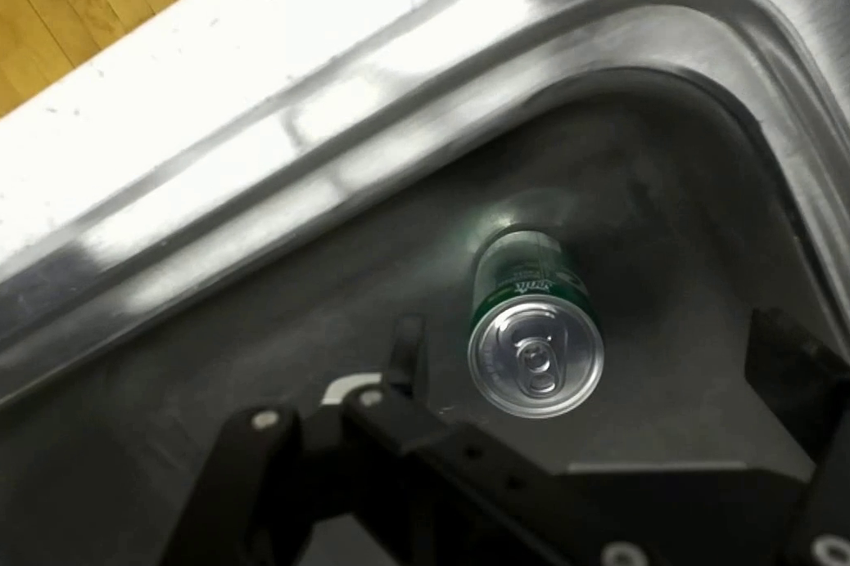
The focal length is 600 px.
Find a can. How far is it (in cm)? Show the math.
Pixel: (536, 341)
Opposite edges: (472, 324), (597, 324)
Size in the image = 597 - 472 = 125 px
Real size ≈ 4.9 cm
Distance = focal length × real size / size in the image = 600 × 4.9 / 125 = 23.5 cm
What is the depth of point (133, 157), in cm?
19.2
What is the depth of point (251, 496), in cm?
9.0
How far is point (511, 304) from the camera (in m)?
0.236
